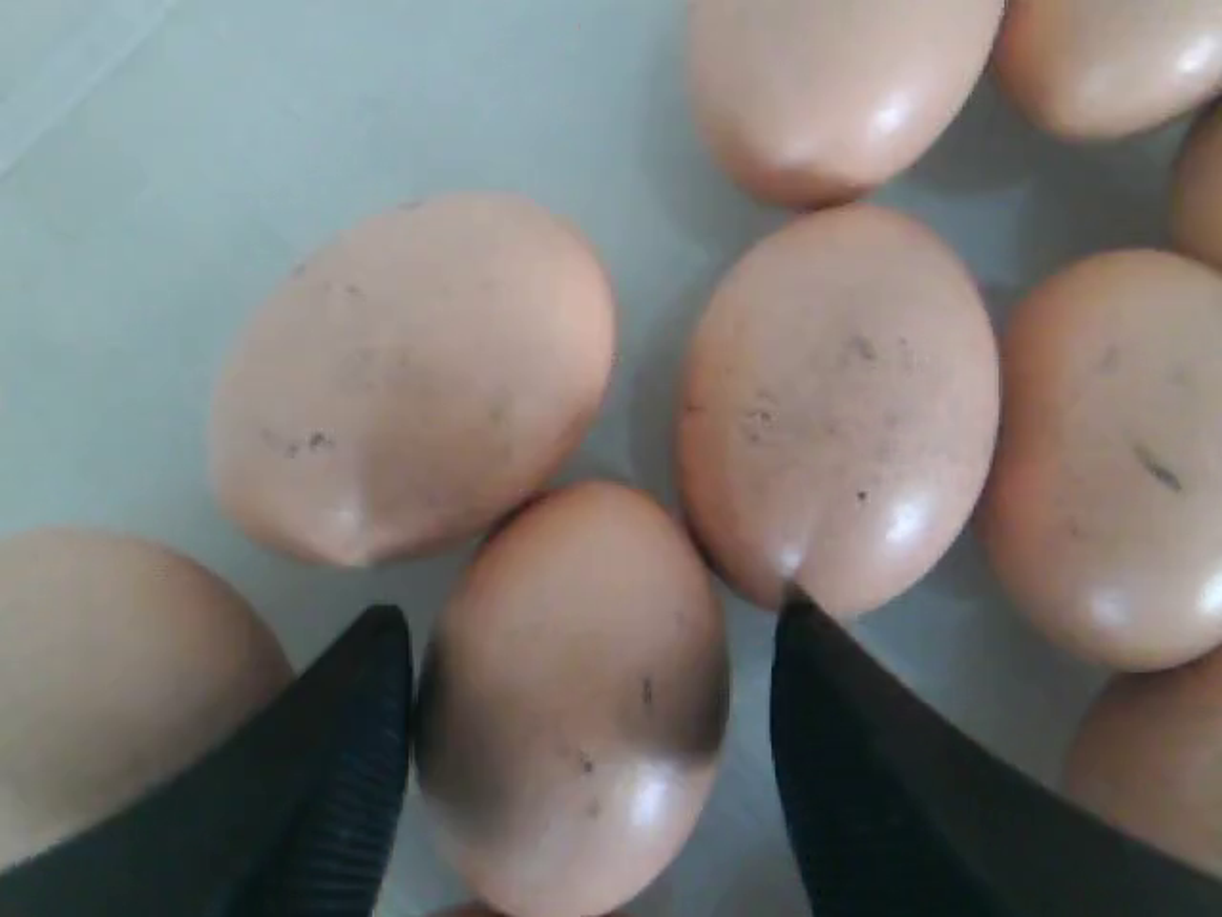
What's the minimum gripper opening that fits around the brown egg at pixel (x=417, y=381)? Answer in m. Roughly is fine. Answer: 0.04 m.
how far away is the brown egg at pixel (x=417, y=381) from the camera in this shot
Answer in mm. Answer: 108 mm.
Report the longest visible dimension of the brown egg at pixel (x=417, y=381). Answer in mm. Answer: 53 mm.
